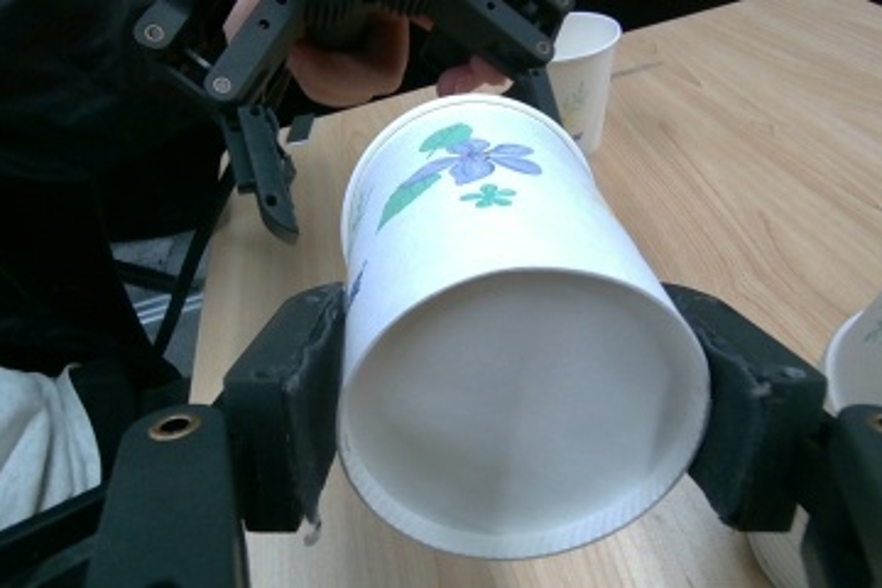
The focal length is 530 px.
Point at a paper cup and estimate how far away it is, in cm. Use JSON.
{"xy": [523, 410], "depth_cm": 7.7}
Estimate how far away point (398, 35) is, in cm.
22.0
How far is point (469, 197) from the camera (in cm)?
8.2
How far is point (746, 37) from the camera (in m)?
0.468
